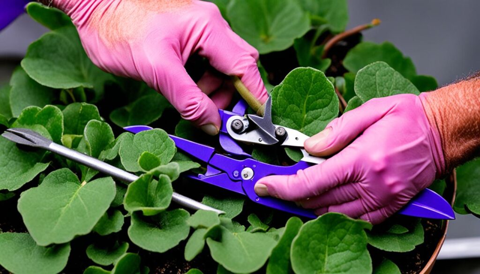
What is the range offset of the brown stem near (x=347, y=35) behind the pink rubber glove near (x=366, y=161), in millimeters? Leave out the unit.
220

What is the range offset of the point at (x=391, y=15) behind the point at (x=164, y=234), in millimeters? Leave out the unit.
460

What is the range offset of the point at (x=311, y=59) behind the point at (x=443, y=136), in millimeters? Leave out the unit.
139

